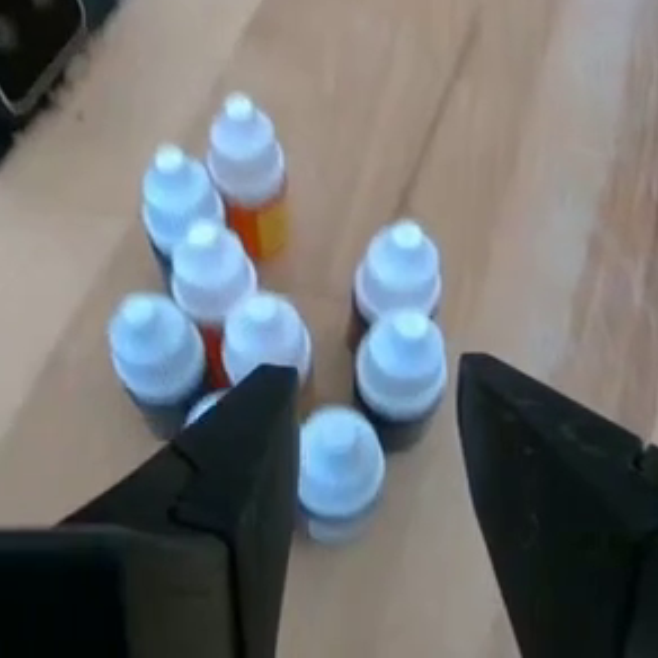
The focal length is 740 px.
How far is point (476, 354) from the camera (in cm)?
10.7
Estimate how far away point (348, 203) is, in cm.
20.1
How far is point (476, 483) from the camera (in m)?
0.097
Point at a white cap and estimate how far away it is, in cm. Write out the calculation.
Position in the image: (158, 352)
Edges: (111, 349), (203, 349)
Size in the image = 203 - 111 = 92 px
Physical size ~ 1.7 cm
Depth = focal length * physical size / size in the image = 740 * 1.7 / 92 = 13.7 cm
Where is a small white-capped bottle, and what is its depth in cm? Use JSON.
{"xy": [343, 458], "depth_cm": 12.4}
